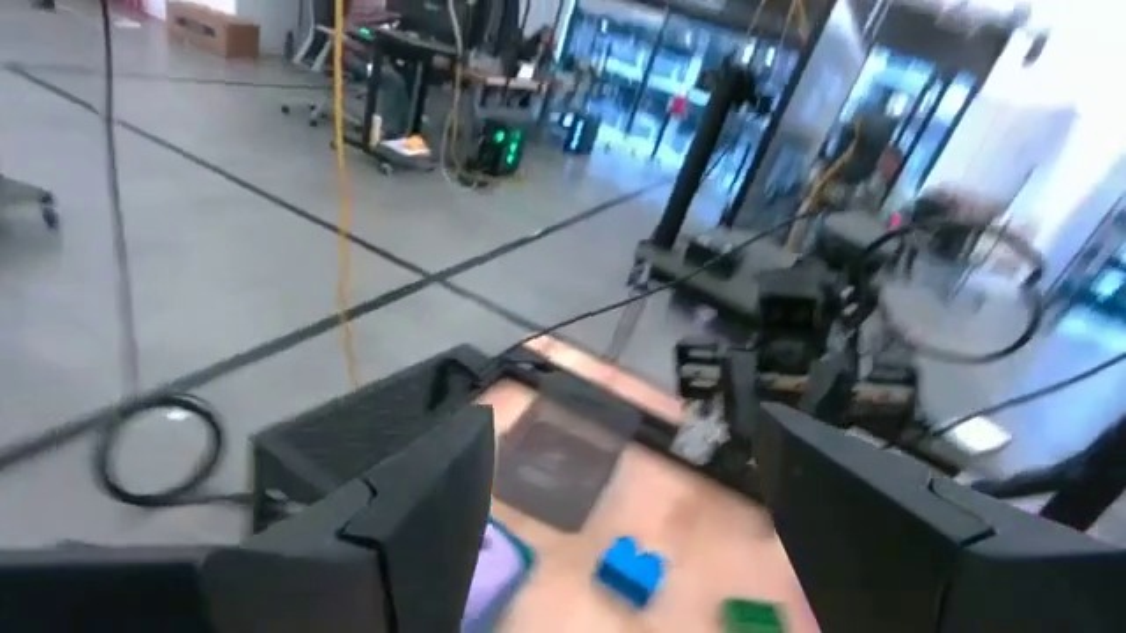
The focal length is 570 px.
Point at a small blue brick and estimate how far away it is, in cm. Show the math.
Pixel: (630, 568)
Edge pixels: (604, 552), (657, 587)
Apparent size = sqrt((657 - 604)^2 + (587 - 552)^2) = 64 px
Real size: about 6.3 cm
Distance = focal length * real size / apparent size = 570 * 6.3 / 64 = 56.1 cm
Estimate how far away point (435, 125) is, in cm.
454.8
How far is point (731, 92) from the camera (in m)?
1.109
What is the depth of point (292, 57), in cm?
500.0
